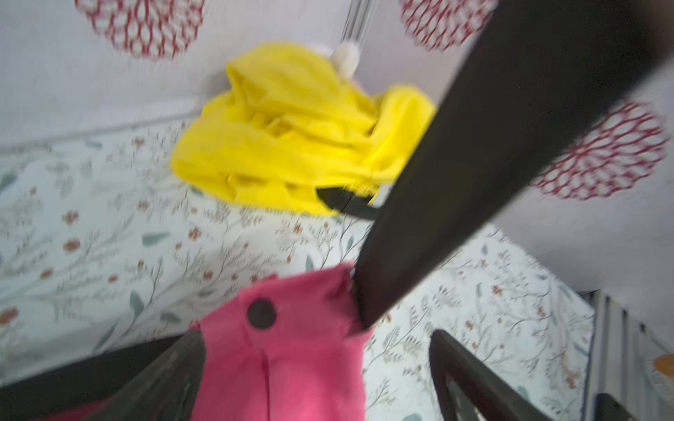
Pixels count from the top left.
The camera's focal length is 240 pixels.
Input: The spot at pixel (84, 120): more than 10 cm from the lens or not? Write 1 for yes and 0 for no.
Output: 1
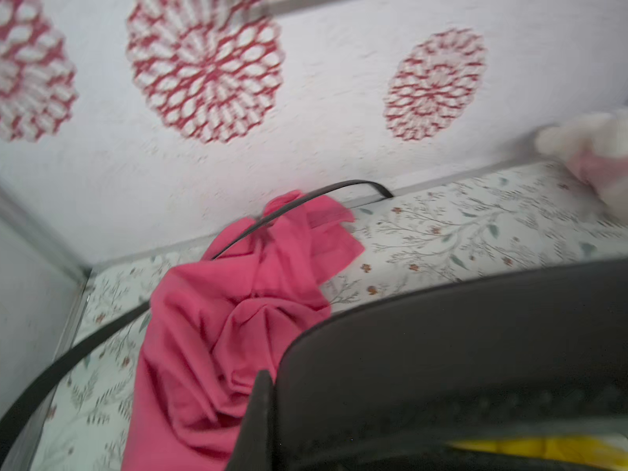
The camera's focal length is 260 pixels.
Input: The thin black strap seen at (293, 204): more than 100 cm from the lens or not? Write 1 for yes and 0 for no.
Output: 0
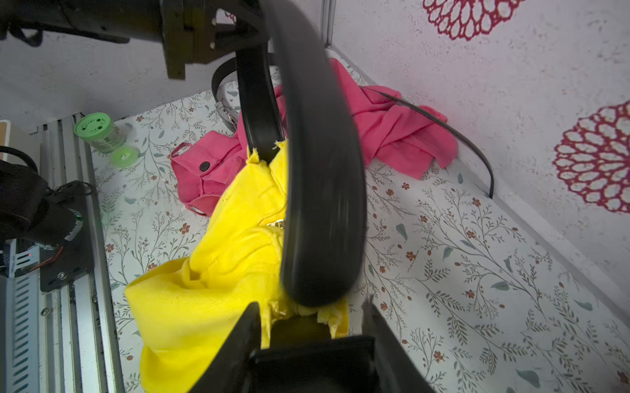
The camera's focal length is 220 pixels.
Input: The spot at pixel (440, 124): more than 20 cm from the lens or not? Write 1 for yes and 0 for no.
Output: 1
